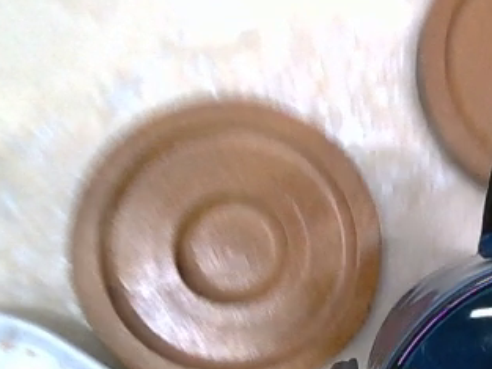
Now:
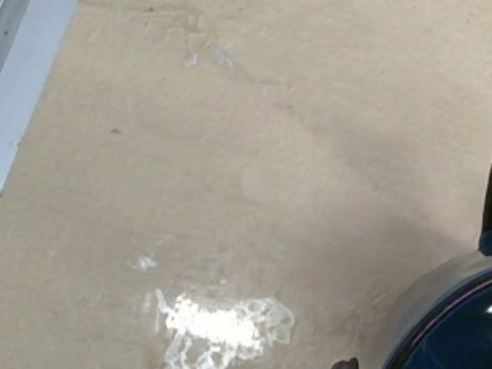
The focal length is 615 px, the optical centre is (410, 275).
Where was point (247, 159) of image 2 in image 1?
out of view
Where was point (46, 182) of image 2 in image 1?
out of view
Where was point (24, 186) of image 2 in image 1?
out of view
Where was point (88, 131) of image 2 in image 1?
out of view
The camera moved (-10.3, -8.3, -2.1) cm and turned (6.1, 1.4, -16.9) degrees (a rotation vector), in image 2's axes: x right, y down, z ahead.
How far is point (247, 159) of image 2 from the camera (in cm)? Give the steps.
Same point in image 1: out of view, so can't triangulate
Estimated depth ≈ 23.9 cm
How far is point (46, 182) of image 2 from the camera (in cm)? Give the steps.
Same point in image 1: out of view, so can't triangulate
Estimated depth ≈ 22.6 cm
